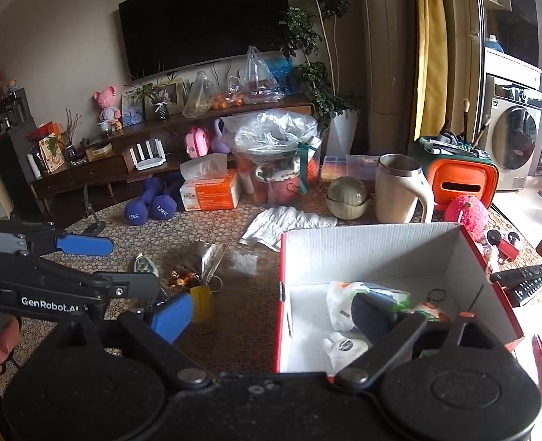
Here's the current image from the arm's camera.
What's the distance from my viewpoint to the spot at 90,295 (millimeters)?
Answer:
Roughly 134 millimeters
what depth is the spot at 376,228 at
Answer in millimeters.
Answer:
Roughly 367 millimeters
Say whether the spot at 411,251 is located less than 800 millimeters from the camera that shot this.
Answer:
Yes
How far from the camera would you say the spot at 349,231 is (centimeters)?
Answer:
Roughly 37.3 centimeters
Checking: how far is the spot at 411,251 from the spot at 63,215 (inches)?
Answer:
Roughly 96.5 inches
